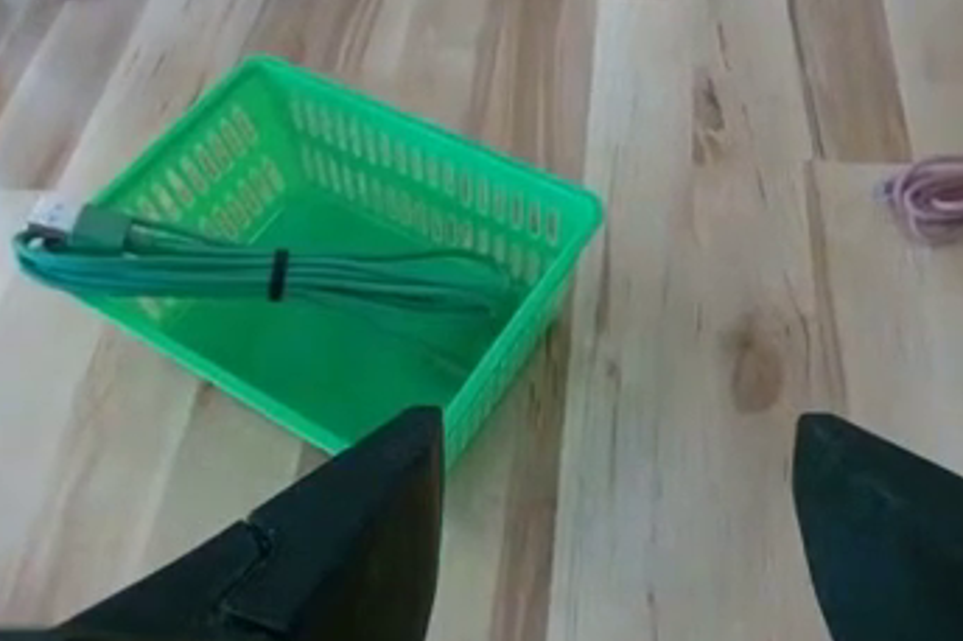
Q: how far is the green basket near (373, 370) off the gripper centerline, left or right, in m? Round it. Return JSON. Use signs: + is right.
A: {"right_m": -0.07}
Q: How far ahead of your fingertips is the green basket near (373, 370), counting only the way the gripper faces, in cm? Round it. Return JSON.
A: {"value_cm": 20}
